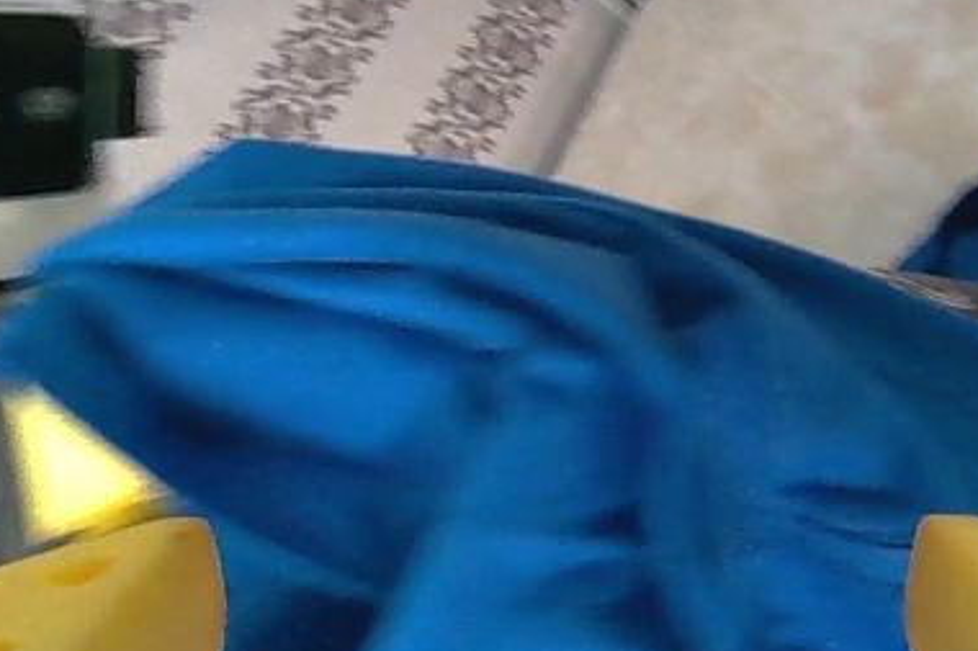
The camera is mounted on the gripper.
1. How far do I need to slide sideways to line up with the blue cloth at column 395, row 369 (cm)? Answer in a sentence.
In the left-right direction, the blue cloth is displaced from the claw by 2.5 centimeters to the left.
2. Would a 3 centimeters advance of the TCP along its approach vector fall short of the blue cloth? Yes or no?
yes
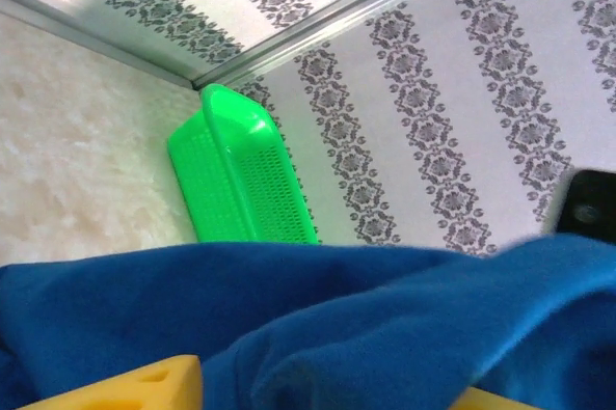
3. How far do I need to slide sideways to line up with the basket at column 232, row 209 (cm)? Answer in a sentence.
In the left-right direction, the basket is displaced from the claw by 6.0 centimeters to the left.
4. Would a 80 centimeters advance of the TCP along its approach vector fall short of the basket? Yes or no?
no
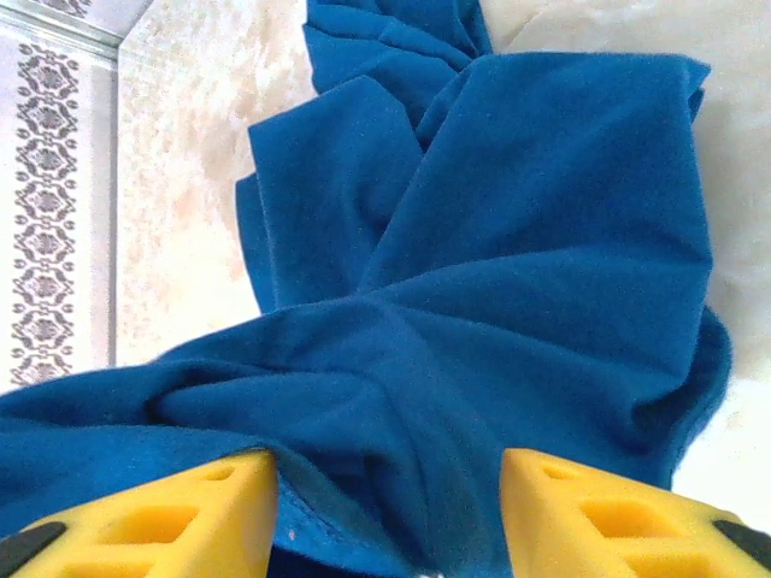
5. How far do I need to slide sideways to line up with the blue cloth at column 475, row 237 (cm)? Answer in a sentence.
In the left-right direction, the blue cloth is displaced from the claw by 3.5 centimeters to the right.
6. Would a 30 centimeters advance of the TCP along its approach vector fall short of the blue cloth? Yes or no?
no
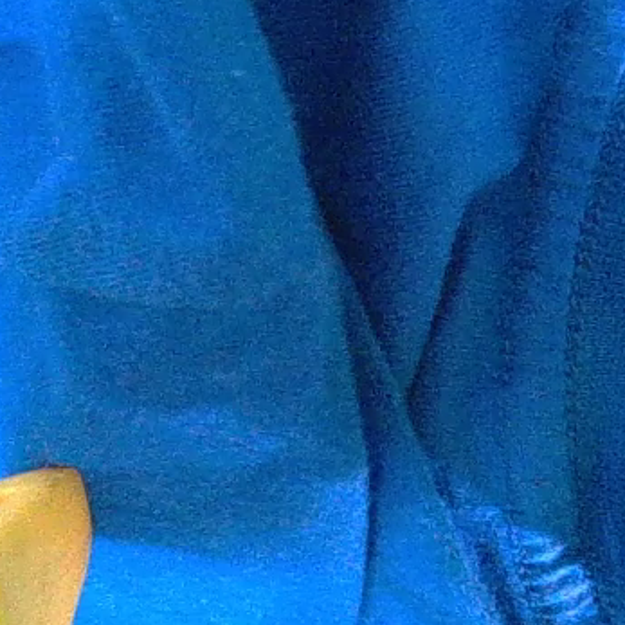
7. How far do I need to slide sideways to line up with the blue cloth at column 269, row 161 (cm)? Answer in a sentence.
In the left-right direction, the blue cloth is displaced from the claw by 1.0 centimeters to the left.
